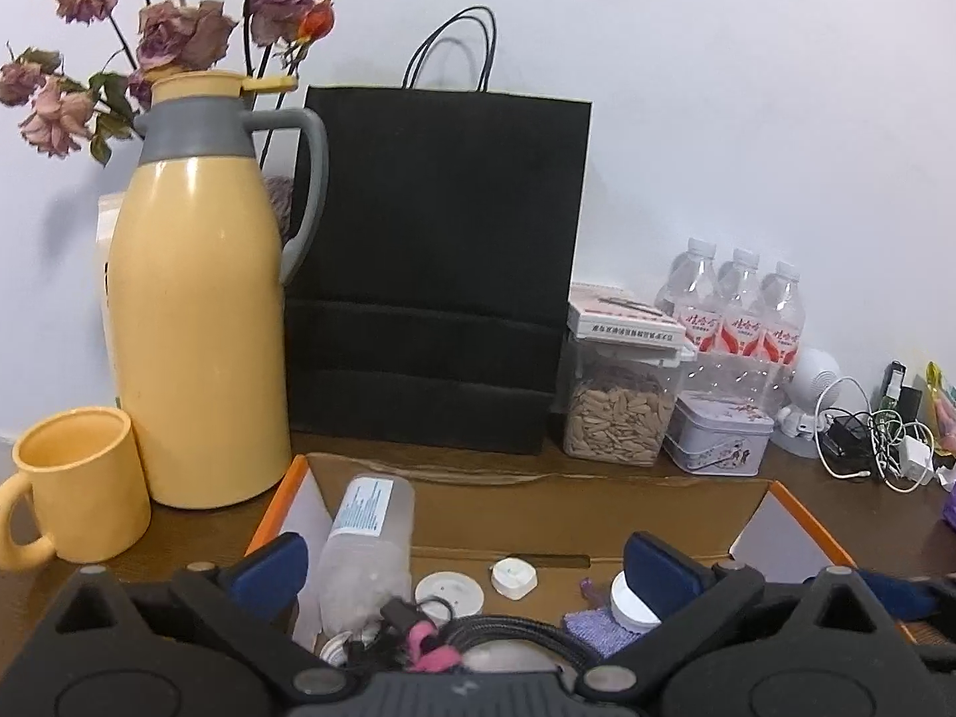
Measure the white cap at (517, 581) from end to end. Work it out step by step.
Real span: about 2.7 cm
Edge pixels: (500, 560), (527, 594)
Span in the image = sqrt((527 - 500)^2 + (594 - 560)^2) = 43 px
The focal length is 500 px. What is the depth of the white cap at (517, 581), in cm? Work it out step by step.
Depth = focal length * real span / span in the image = 500 * 2.7 / 43 = 31.4 cm
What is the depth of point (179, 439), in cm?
30.4
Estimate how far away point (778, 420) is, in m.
0.562
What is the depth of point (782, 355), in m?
0.499
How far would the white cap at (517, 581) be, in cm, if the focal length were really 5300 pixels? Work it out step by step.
Depth = focal length * real span / span in the image = 5300 * 2.7 / 43 = 332.8 cm
